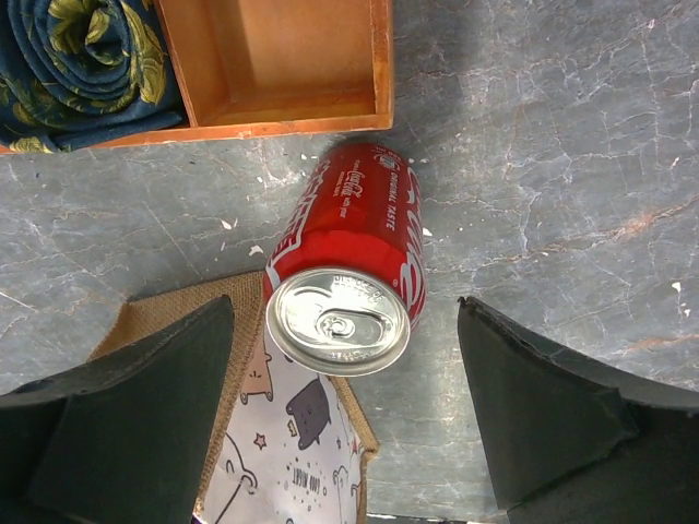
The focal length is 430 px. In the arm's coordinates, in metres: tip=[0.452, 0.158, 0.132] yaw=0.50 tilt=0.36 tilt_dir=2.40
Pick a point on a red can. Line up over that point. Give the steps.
Red can: pixel (348, 272)
Spot straight below the gripper: (345, 303)
Gap right in the image ≈ 0.002 m
Gap up in the image ≈ 0.014 m
Image right, in the arm's axes = (cos(yaw), sin(yaw)) = (cos(0.50), sin(0.50)) = (0.878, 0.479)
Image up, in the arm's axes = (-sin(yaw), cos(yaw)) = (-0.479, 0.878)
Move = gap right × image right + gap up × image up = 0.002 × (0.878, 0.479) + 0.014 × (-0.479, 0.878) = (-0.005, 0.013) m
New position = tip + move = (0.452, 0.158) + (-0.005, 0.013) = (0.447, 0.171) m
Distance to move = √((-0.005)² + 0.013²) = 0.014 m
Lined up already (within 0.02 m)? 0.014 < 0.02, so yes
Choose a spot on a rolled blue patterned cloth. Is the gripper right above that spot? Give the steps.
Rolled blue patterned cloth: pixel (76, 54)
Spot straight below the gripper: (345, 303)
Gap right in the image ≈ -0.133 m
Gap up in the image ≈ 0.073 m
Image right, in the arm's axes = (cos(yaw), sin(yaw)) = (cos(0.50), sin(0.50)) = (0.878, 0.479)
Image up, in the arm's axes = (-sin(yaw), cos(yaw)) = (-0.479, 0.878)
Move = gap right × image right + gap up × image up = -0.133 × (0.878, 0.479) + 0.073 × (-0.479, 0.878) = (-0.152, 0.000) m
New position = tip + move = (0.452, 0.158) + (-0.152, 0.000) = (0.300, 0.158) m
Distance to move = √((-0.152)² + 0.000²) = 0.152 m
Lined up (within 0.02 m)? 0.152 ≥ 0.02, so no
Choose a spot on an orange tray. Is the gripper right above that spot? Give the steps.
Orange tray: pixel (272, 67)
Spot straight below the gripper: (345, 303)
Gap right in the image ≈ -0.050 m
Gap up in the image ≈ 0.064 m
Image right, in the arm's axes = (cos(yaw), sin(yaw)) = (cos(0.50), sin(0.50)) = (0.878, 0.479)
Image up, in the arm's axes = (-sin(yaw), cos(yaw)) = (-0.479, 0.878)
Move = gap right × image right + gap up × image up = -0.050 × (0.878, 0.479) + 0.064 × (-0.479, 0.878) = (-0.075, 0.032) m
New position = tip + move = (0.452, 0.158) + (-0.075, 0.032) = (0.377, 0.190) m
Distance to move = √((-0.075)² + 0.032²) = 0.082 m
Lined up (within 0.02 m)? 0.082 ≥ 0.02, so no
